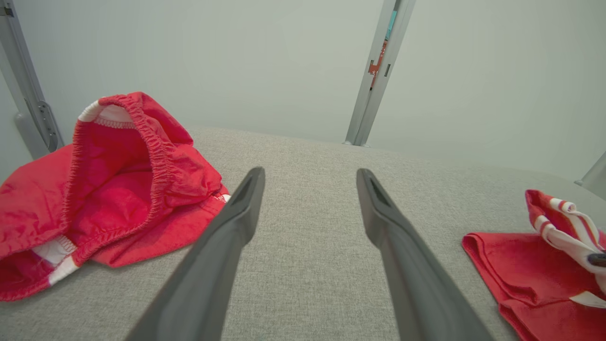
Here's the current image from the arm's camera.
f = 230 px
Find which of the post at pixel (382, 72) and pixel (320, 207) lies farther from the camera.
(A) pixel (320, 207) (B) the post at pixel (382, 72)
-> (B)
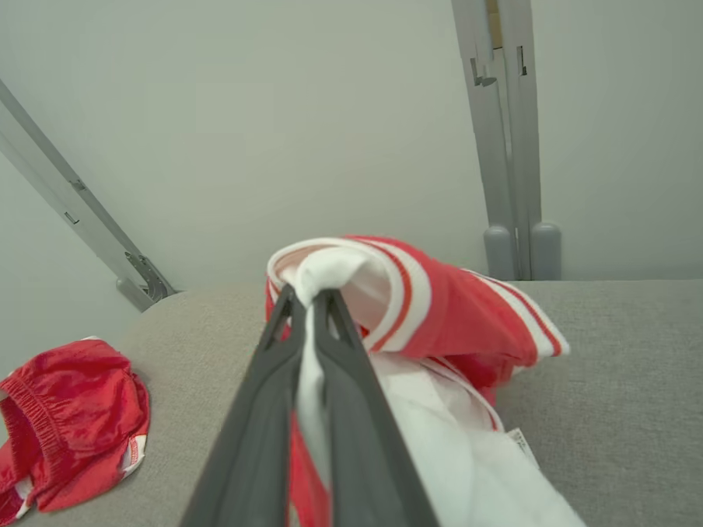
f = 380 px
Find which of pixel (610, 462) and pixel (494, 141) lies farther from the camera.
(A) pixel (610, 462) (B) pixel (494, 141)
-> (B)
